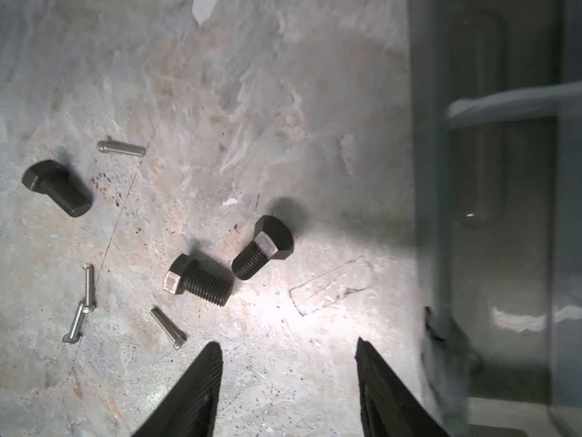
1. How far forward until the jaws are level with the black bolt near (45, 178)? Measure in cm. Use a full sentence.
In the pointing direction, the distance still to close between the jaws and the black bolt near (45, 178) is 10.8 centimetres.
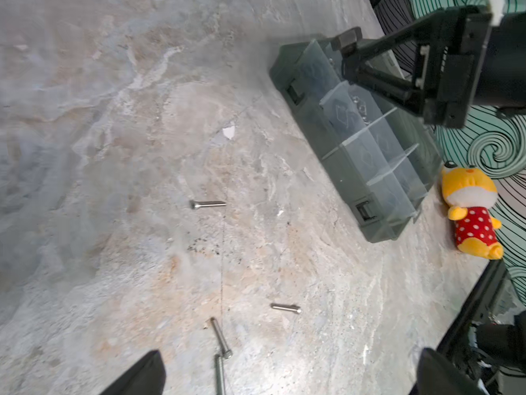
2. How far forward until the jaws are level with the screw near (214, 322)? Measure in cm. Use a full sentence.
In the pointing direction, the distance still to close between the jaws and the screw near (214, 322) is 11.6 centimetres.
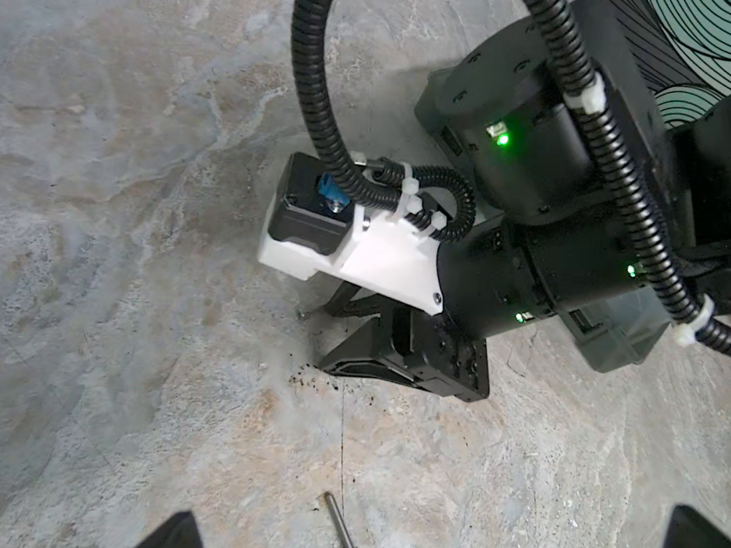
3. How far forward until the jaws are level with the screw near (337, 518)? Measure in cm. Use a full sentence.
In the pointing direction, the distance still to close between the jaws and the screw near (337, 518) is 12.1 centimetres.
